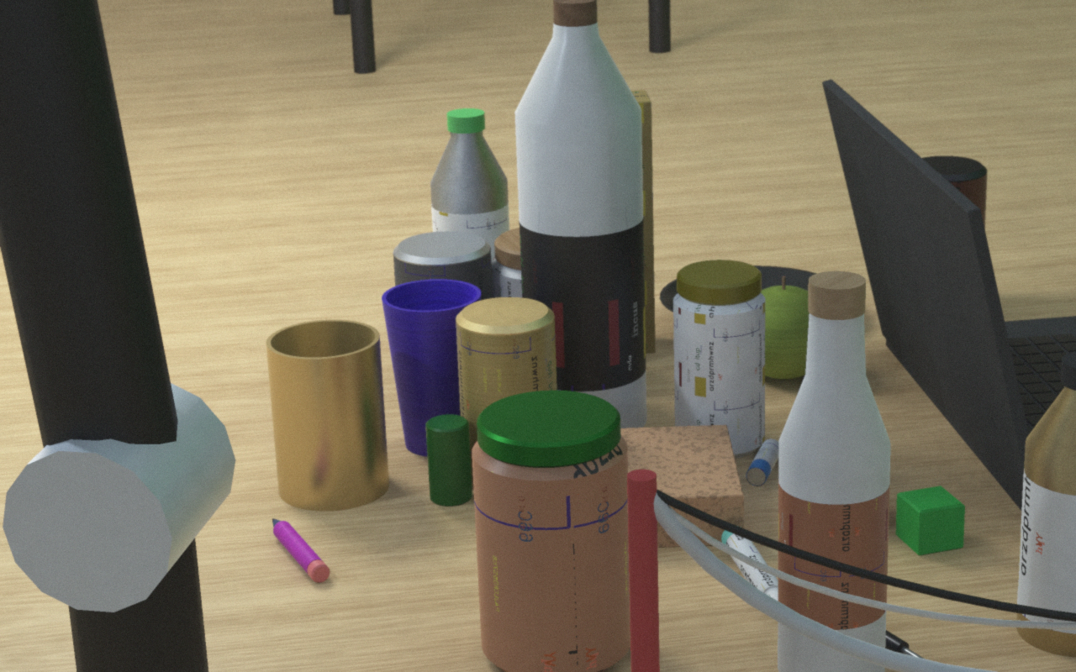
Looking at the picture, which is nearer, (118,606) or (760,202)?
(118,606)

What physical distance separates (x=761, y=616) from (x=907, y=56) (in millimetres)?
1496

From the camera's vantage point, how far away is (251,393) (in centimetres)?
160.3

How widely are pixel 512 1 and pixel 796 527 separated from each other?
199.4 centimetres

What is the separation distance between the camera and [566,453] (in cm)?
112.1

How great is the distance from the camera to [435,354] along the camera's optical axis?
144.0cm

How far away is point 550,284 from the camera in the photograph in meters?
1.454

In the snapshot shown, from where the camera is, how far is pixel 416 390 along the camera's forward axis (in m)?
1.455

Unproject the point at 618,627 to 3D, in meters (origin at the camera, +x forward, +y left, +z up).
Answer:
(1.173, -0.045, -0.164)

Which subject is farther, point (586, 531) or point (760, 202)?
point (760, 202)

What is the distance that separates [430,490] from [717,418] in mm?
204

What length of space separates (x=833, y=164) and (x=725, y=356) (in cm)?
77.7

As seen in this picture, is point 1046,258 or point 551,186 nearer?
point 551,186

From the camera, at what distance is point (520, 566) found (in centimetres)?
114.4

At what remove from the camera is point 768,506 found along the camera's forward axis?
1.379 metres

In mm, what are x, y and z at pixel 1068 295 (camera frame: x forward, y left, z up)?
(1750, -446, 34)

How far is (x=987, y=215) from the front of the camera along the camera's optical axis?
77.47 inches
